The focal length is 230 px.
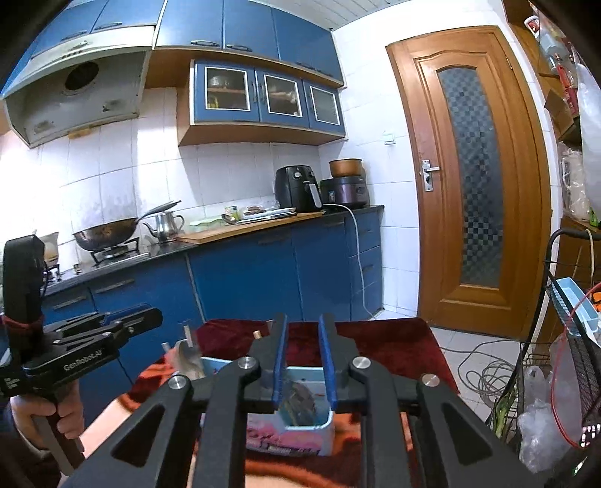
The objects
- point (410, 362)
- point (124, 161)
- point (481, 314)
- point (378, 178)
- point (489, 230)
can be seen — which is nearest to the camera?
point (410, 362)

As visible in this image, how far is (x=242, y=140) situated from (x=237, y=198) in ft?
1.239

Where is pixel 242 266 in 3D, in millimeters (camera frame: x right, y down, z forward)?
(-229, 23, 874)

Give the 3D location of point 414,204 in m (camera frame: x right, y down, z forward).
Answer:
(0.714, -0.350, 1.292)

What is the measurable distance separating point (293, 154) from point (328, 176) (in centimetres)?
34.7

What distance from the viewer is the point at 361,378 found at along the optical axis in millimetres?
72

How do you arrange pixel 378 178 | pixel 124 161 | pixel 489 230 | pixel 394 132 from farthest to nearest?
1. pixel 378 178
2. pixel 394 132
3. pixel 489 230
4. pixel 124 161

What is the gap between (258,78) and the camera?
3.196 ft

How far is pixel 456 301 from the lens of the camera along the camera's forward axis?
115.4 centimetres

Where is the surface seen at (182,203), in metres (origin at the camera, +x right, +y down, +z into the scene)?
(-0.658, -0.315, 1.130)

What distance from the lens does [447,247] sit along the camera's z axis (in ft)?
3.714

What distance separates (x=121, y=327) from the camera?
0.439 ft

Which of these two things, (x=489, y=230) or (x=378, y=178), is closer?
(x=489, y=230)

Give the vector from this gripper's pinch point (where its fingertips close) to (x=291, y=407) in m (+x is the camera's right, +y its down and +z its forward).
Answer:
(-0.012, 0.136, 0.101)

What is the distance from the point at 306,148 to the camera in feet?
5.394

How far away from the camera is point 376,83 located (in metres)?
1.160

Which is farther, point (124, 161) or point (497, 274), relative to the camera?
point (497, 274)

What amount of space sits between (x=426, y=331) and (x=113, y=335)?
507mm

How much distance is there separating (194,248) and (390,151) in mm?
1284

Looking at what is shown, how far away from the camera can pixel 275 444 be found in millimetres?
206

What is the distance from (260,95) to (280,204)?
2.152 feet

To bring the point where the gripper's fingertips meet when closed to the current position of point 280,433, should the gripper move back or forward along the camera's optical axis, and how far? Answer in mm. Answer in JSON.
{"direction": "forward", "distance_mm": 67}

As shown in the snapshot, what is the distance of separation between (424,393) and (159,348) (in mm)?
871

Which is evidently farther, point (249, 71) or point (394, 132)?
point (394, 132)

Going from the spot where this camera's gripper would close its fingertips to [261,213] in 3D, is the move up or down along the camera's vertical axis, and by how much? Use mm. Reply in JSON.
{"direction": "up", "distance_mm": 266}

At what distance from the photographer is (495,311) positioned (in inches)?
38.09

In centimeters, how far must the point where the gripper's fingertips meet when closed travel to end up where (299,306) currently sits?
98.9
